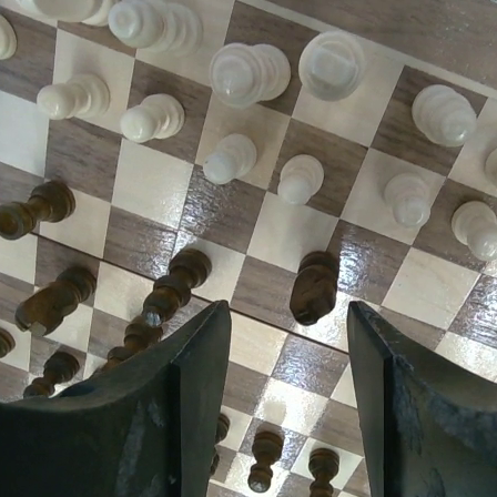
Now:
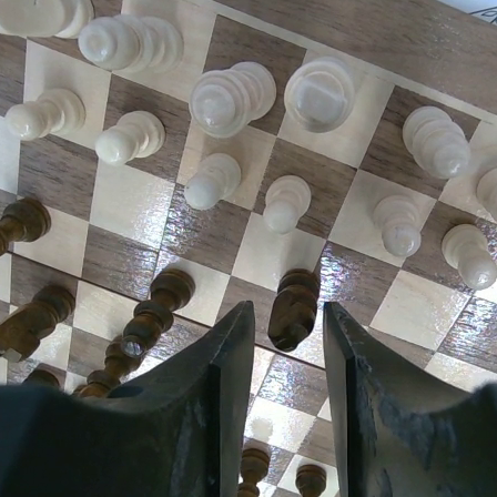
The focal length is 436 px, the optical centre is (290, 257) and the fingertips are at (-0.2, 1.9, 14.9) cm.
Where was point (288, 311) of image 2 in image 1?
[312, 287]
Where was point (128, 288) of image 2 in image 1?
[147, 269]
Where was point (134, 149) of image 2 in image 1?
[156, 128]
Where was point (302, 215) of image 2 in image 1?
[315, 193]
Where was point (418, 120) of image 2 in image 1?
[427, 96]
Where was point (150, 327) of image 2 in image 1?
[169, 300]
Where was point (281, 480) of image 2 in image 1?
[294, 465]
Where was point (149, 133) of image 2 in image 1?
[170, 114]
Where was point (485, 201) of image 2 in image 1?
[493, 175]
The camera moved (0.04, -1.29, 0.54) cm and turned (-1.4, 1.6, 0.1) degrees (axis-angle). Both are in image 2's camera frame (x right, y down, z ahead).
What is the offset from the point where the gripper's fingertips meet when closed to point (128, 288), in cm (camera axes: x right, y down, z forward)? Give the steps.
Match in image 1: (147, 269)
Lens distortion: small
Without the rotation = (147, 269) rotated by (1.4, -1.6, -0.1) degrees = (133, 259)
Parallax in y = 259 - 288 = -29 px
Pixels from centre = 259 - 257 = 2 px
Depth = (focal length * move down - pixels from centre * move ahead) / parallax = (436 * (-1.29) - 2 * 0.54) / (-29) = (-562.44 - 1.08) / (-29) = -563.52 / (-29) = 19.4 cm
Right of the camera = (x - centre x) * depth / focal length = (128 - 290) * 19.4 / 436 = -7.2 cm
Down from the camera = (y - centre y) * depth / focal length = (288 - 257) * 19.4 / 436 = 1.4 cm
From the fingertips = (right, down, depth) - fingertips = (-7.2, 1.4, 19.4) - (-0.2, 1.9, 14.9) = (-7.0, -0.5, 4.5) cm
Would closing now pinch that exact spot? no
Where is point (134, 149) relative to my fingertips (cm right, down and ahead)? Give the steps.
Match in image 1: (156, 128)
Lens distortion: small
Without the rotation = (156, 128) rotated by (1.4, -1.6, -0.1) degrees = (141, 115)
Parallax in y = 115 - 149 = -34 px
Pixels from centre = 115 - 257 = -142 px
Depth = (focal length * move down - pixels from centre * move ahead) / parallax = (436 * (-1.29) - (-142) * 0.54) / (-34) = (-562.44 - (-76.68)) / (-34) = -485.76 / (-34) = 14.3 cm
Right of the camera = (x - centre x) * depth / focal length = (134 - 290) * 14.3 / 436 = -5.1 cm
Down from the camera = (y - centre y) * depth / focal length = (149 - 257) * 14.3 / 436 = -3.5 cm
From the fingertips = (right, down, depth) - fingertips = (-5.1, -3.5, 14.3) - (-0.2, 1.9, 14.9) = (-4.9, -5.4, -0.6) cm
Would closing now pinch that exact spot? no
